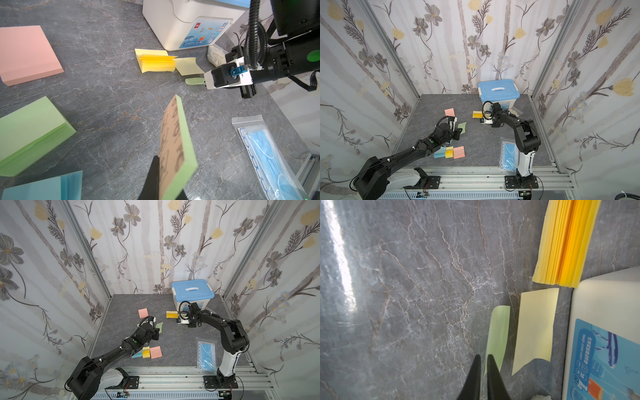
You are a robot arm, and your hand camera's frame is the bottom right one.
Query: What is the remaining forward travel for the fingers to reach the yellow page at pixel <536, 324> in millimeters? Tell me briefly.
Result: 63 millimeters along the approach axis.
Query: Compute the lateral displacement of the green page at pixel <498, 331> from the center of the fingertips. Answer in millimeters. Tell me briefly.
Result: Maybe 18 millimeters to the right.
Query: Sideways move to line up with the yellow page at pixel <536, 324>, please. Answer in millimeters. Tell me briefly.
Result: Something like 74 millimeters to the right.
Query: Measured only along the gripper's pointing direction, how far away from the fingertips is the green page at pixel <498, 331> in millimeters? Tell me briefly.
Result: 41 millimeters ahead.
